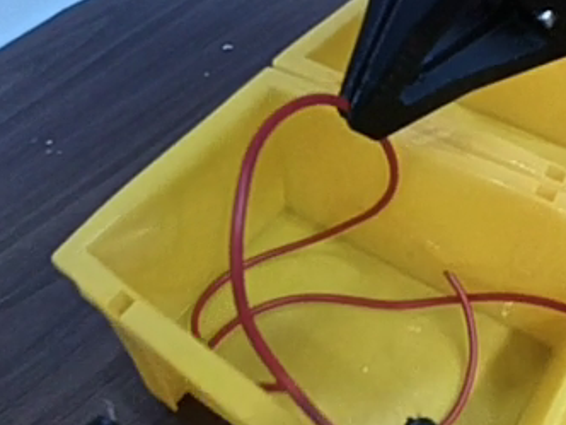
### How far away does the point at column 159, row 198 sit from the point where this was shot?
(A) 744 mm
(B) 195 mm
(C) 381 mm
(B) 195 mm

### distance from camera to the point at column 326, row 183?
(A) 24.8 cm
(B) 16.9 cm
(A) 24.8 cm

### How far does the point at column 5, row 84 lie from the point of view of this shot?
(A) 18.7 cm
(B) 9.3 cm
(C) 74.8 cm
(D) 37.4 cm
(D) 37.4 cm

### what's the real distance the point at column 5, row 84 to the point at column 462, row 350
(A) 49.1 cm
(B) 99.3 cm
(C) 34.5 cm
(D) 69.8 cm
(C) 34.5 cm

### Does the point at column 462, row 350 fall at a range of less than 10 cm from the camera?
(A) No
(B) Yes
(A) No

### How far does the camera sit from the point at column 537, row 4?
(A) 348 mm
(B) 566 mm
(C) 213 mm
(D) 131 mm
(D) 131 mm

